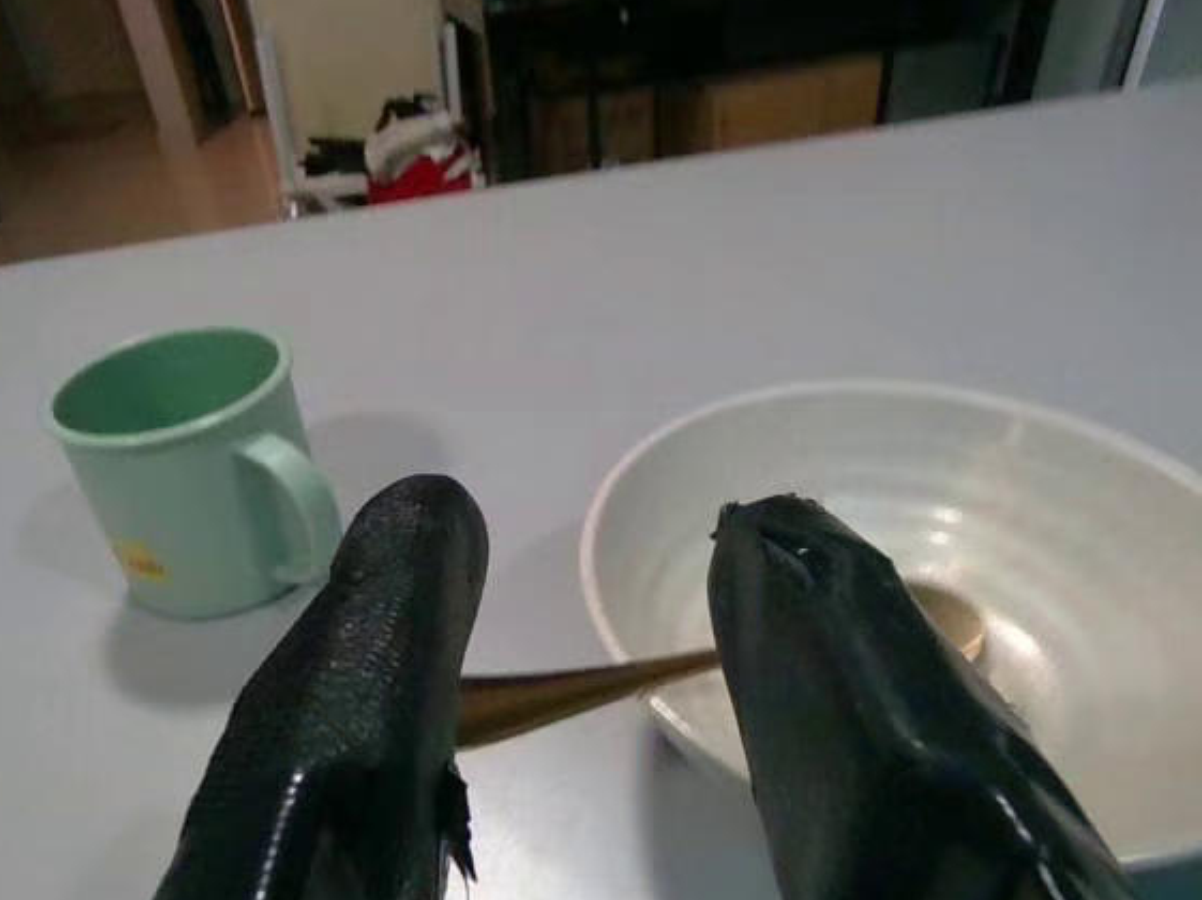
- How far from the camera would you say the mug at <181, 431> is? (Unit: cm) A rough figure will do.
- 26 cm
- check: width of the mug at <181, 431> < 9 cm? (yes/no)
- Yes
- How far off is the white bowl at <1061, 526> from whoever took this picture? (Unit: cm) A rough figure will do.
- 25 cm
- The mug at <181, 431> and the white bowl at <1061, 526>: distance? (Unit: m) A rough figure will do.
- 0.26 m
